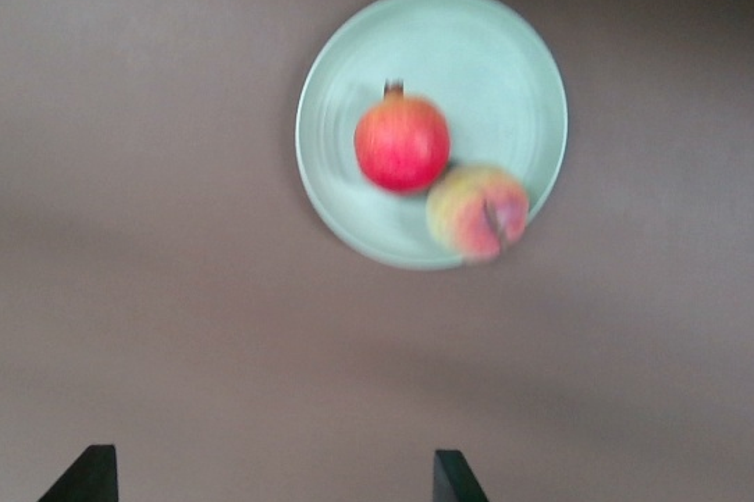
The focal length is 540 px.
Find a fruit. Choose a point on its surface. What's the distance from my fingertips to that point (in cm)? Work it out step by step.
Where the fingertips would meet: at (279, 460), depth ≈ 16.4 cm
Fruit: at (402, 138), depth ≈ 40.4 cm
Ahead = object depth - fingertip depth = 40.4 - 16.4 = 24.0 cm
Right of the fingertips ≈ 7.7 cm
Down from the fingertips ≈ -15.5 cm
Distance = sqrt(ahead^2 + right^2 + down^2) = sqrt(24.0^2 + 7.7^2 + (-15.5)^2) = 29.6 cm
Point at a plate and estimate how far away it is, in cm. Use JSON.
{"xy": [461, 50], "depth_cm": 45.0}
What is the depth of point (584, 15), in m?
0.44
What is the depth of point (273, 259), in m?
0.51
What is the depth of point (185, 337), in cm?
53.3
